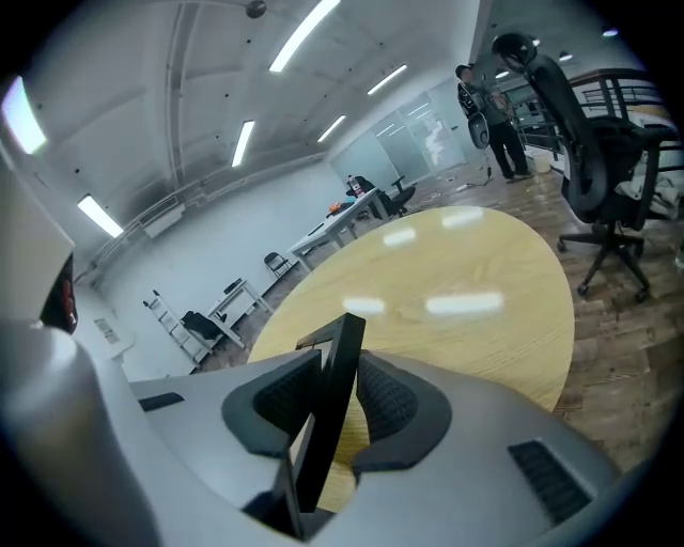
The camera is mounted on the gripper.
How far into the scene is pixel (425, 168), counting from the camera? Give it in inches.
Approx. 171.7 inches
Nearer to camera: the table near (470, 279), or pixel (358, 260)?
The table near (470, 279)
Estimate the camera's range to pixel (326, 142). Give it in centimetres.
Approx. 529.4 centimetres
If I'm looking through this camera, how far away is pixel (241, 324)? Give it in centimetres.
Approx. 335.1 centimetres
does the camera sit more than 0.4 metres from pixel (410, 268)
No
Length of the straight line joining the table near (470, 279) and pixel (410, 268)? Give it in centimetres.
Approx. 10.9 centimetres
